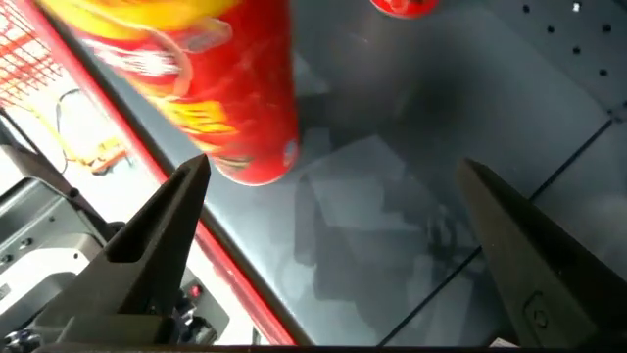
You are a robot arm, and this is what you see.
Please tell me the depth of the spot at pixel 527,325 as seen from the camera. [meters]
0.080 meters

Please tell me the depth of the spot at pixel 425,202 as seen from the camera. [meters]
0.252 meters

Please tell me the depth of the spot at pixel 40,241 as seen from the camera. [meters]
0.357 meters

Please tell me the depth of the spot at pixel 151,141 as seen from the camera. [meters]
0.250 meters

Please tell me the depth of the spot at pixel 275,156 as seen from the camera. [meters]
0.202 meters

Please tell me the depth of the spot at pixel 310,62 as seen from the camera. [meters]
0.270 meters

